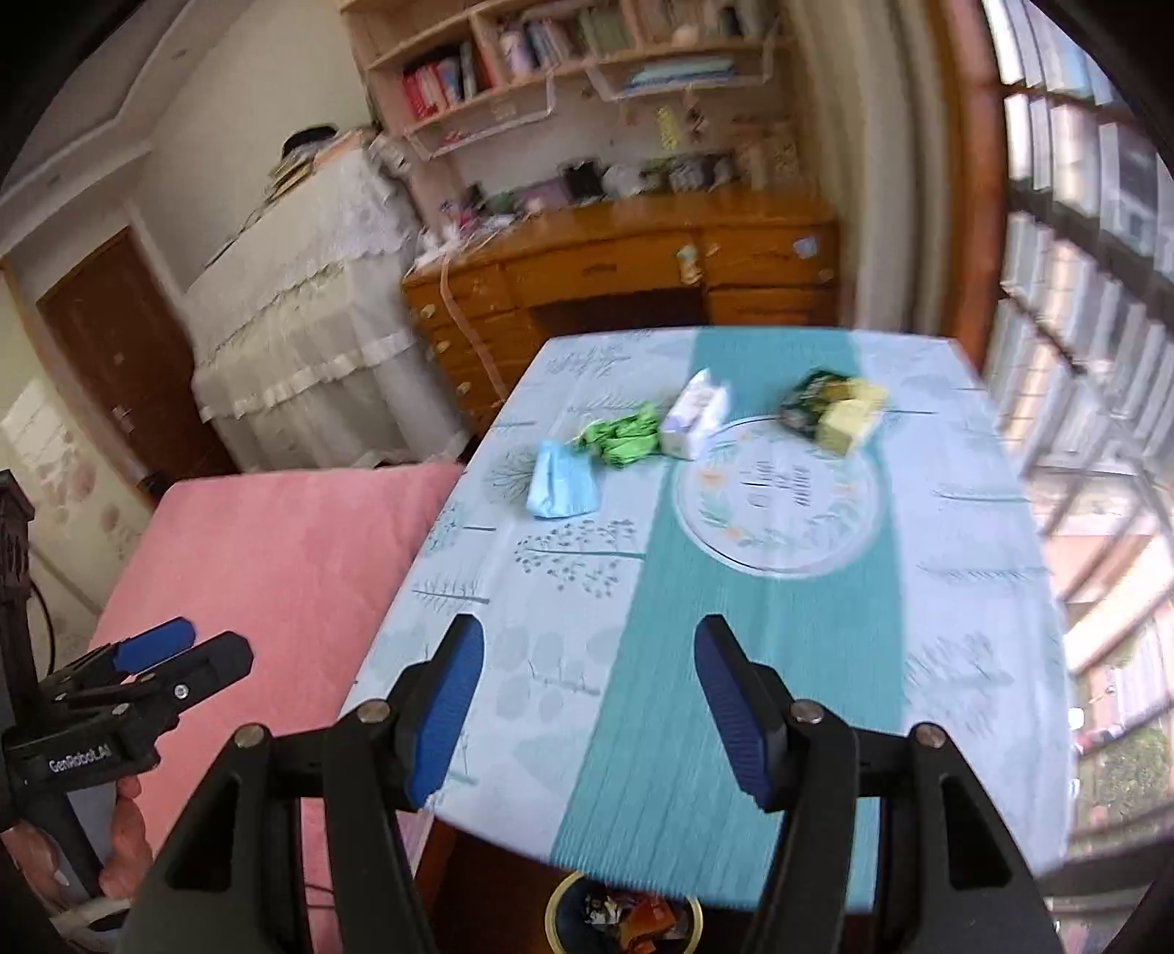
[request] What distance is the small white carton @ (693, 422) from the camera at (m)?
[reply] Approximately 0.441 meters
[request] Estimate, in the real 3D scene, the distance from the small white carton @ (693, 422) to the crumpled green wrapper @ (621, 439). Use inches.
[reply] Approximately 3.0 inches
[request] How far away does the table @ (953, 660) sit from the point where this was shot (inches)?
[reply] Approximately 9.7 inches
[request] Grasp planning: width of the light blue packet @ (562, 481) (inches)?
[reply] Approximately 2.6 inches
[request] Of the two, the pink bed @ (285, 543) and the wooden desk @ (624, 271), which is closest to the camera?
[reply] The pink bed
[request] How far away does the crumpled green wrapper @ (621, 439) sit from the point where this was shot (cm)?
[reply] Approximately 44.3 centimeters
